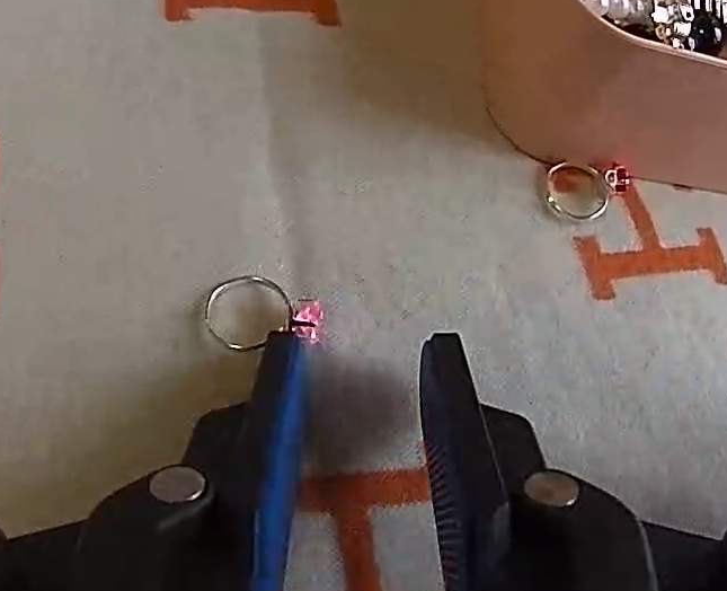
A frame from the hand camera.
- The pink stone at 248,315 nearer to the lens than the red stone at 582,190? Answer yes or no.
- Yes
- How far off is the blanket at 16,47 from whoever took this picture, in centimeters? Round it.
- Roughly 15 centimeters from the viewpoint.
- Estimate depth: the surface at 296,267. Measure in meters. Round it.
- It's 0.14 meters away.
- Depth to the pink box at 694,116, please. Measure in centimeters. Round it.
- It's about 15 centimeters away.
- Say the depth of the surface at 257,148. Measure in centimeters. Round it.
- The depth is 15 centimeters.
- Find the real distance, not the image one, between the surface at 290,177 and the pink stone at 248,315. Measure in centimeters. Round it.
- About 3 centimeters apart.
